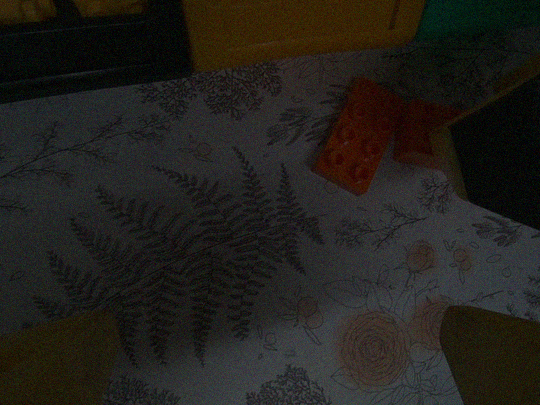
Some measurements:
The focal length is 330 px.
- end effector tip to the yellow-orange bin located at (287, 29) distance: 133 mm.
